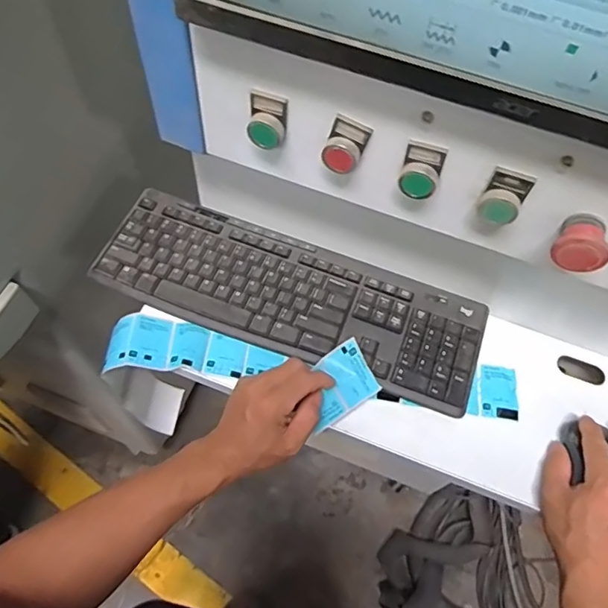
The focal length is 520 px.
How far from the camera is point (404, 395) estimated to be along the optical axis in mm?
544

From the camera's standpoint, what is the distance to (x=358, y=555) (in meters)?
1.443

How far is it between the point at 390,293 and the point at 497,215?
209mm

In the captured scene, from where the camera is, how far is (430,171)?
1.312 ft

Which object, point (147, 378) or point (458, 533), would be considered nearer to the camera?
point (147, 378)

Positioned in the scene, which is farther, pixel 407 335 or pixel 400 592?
pixel 400 592

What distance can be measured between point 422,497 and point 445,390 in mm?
1059

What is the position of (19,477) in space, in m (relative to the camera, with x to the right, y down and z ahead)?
(-0.851, 0.517, 1.551)

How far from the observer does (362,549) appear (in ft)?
4.748

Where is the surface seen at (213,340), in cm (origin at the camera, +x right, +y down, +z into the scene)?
(-9.9, 4.0, 57.0)

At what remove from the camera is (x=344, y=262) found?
0.616m

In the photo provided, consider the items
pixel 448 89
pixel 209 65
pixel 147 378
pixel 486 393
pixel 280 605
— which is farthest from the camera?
pixel 280 605

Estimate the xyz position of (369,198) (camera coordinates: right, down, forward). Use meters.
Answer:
(0.058, -0.093, 0.456)

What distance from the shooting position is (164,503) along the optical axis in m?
0.466

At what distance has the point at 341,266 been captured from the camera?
610 mm

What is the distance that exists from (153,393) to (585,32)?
1.933 feet

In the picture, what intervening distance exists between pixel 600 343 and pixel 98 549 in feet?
1.906

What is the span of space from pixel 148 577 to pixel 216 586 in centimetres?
18.1

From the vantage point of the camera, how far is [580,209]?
386 mm

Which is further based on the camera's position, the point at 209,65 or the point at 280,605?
the point at 280,605

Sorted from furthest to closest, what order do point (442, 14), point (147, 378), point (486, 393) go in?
point (147, 378)
point (486, 393)
point (442, 14)

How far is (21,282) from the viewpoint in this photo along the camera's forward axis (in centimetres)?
58.7

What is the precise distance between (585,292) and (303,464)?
42.15 inches
